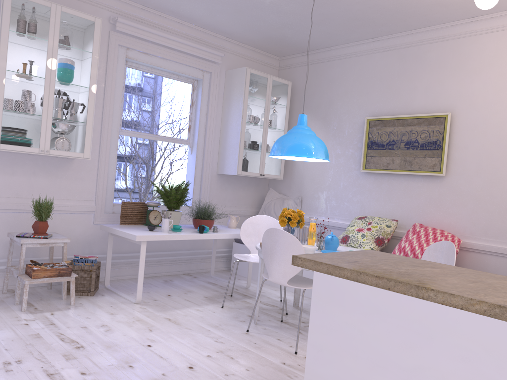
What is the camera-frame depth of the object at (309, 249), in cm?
357.9
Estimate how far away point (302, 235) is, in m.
3.837
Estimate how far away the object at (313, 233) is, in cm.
394.1
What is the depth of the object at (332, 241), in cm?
386.7
